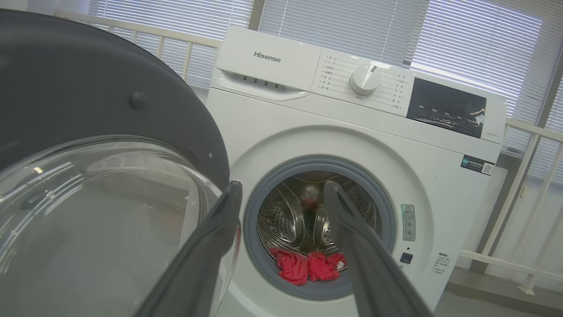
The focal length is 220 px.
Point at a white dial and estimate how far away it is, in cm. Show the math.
Position in the image: (365, 80)
Opposite edges: (354, 91), (376, 66)
Apparent span = sqrt((376 - 354)^2 + (91 - 66)^2) = 33 px
Real span ≈ 6.2 cm
Depth = focal length * real span / apparent span = 220 * 6.2 / 33 = 41.3 cm
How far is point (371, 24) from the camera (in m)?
1.185
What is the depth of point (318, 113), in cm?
42.5
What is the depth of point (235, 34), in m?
0.431
